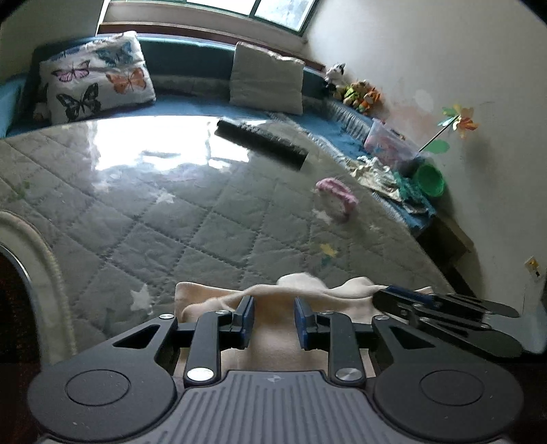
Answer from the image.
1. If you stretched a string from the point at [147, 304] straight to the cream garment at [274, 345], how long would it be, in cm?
10 centimeters or so.
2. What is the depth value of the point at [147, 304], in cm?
Estimated at 17 centimeters.
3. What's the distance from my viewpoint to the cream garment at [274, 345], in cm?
It's 16 centimeters away.
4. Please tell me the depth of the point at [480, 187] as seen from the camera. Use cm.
It's 126 centimeters away.
